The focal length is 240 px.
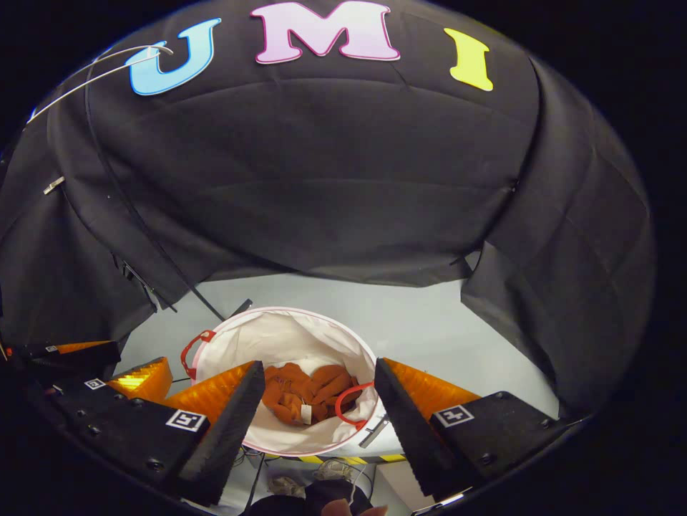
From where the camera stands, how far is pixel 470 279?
1081mm

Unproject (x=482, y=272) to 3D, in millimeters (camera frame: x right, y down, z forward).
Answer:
(710, 77, 1007)

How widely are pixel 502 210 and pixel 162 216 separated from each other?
1.354 meters

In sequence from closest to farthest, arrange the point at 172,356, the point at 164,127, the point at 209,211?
the point at 164,127 → the point at 209,211 → the point at 172,356

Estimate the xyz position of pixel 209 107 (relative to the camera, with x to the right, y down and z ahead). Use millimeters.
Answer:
(-307, -422, 367)

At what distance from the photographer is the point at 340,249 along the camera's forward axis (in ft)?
2.830

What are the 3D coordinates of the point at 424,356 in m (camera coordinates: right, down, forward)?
(0.391, 0.509, 0.929)

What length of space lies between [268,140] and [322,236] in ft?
1.356

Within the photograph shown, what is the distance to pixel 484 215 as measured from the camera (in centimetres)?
79.1

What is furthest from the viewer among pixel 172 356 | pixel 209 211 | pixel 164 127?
pixel 172 356

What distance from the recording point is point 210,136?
1.414ft

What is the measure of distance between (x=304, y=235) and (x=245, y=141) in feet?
1.342

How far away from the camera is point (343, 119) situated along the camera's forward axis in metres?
0.461

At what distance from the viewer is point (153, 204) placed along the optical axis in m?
0.597

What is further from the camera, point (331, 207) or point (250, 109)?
point (331, 207)

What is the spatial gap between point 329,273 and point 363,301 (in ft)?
0.780

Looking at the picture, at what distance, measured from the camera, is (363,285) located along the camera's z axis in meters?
1.145

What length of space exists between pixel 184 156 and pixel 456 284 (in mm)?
1350

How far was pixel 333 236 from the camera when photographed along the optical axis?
801 millimetres

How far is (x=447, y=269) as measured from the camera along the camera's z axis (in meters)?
1.136

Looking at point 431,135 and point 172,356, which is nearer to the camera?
point 431,135

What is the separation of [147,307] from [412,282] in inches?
60.75

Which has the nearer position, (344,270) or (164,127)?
(164,127)
